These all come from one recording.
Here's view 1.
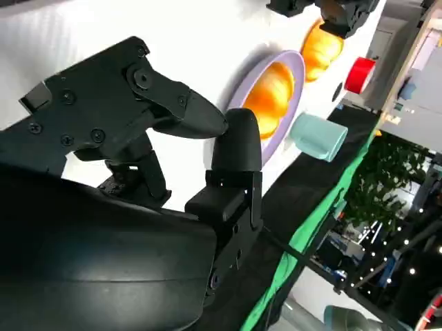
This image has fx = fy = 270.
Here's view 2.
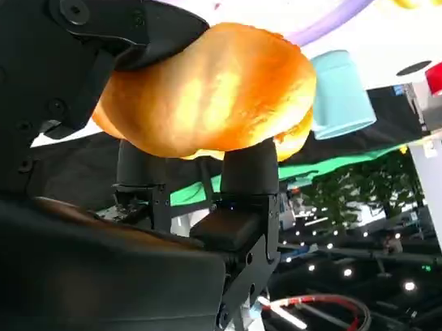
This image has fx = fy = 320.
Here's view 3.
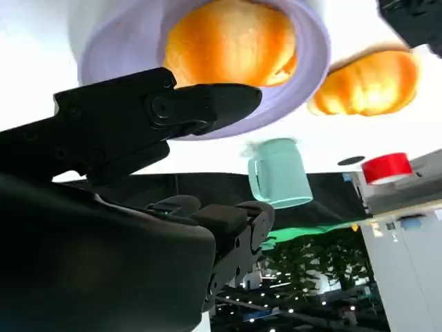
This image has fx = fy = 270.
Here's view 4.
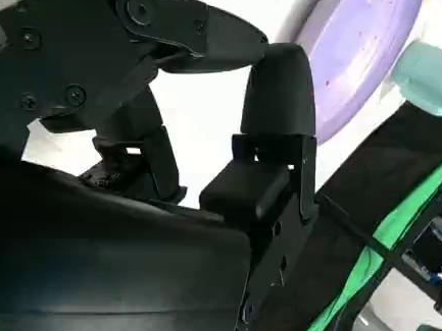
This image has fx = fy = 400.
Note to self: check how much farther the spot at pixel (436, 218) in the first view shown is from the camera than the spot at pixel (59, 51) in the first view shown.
506.4 cm
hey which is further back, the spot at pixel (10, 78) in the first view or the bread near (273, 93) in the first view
the bread near (273, 93) in the first view
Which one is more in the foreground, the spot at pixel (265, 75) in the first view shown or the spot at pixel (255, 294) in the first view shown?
the spot at pixel (265, 75) in the first view shown
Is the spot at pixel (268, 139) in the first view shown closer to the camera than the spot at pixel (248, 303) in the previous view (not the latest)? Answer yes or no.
yes
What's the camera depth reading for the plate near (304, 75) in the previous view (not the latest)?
24.1 cm
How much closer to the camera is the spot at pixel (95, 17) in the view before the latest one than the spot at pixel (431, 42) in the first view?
152.4 cm
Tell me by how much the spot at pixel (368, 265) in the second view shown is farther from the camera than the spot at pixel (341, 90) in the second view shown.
517.8 cm
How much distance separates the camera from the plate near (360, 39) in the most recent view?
36.3 cm
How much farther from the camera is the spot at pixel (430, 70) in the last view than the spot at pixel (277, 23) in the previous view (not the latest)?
30.8 cm
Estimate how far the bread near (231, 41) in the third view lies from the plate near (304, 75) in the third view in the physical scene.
10.7 cm
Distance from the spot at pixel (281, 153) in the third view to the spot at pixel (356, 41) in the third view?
19.6 cm
